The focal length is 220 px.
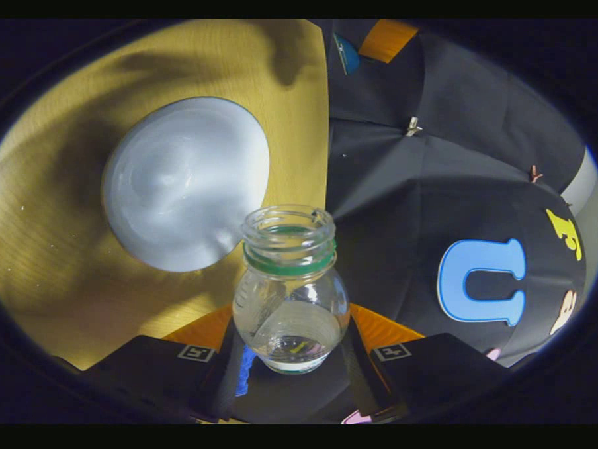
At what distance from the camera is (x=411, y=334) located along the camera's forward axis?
0.088 m

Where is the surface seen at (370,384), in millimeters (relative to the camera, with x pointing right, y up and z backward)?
(30, -69, -59)

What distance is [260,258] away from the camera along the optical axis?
8.6cm

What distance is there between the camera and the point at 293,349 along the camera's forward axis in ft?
0.304

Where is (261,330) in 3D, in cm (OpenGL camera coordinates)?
(-1.7, -5.8, -9.2)

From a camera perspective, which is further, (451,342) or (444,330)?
(444,330)

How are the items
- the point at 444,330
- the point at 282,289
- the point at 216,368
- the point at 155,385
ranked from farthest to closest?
the point at 444,330 → the point at 282,289 → the point at 216,368 → the point at 155,385

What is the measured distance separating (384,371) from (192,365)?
72mm

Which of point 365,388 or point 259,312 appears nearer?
point 365,388

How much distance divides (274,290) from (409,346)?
6.8cm

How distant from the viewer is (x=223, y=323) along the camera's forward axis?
0.338 feet

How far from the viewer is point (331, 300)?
9.7 cm

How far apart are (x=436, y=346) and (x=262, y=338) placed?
83 millimetres

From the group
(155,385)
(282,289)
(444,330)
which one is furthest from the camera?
(444,330)

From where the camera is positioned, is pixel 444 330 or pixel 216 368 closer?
pixel 216 368

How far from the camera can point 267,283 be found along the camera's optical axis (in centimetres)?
9.2

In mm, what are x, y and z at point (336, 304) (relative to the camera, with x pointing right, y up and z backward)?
(19, -44, -99)

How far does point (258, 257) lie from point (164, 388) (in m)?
0.070

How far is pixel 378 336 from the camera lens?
0.293 feet

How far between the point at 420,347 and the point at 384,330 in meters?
0.028

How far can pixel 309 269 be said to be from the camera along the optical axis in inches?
3.43

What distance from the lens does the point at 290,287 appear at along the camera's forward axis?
0.296 feet
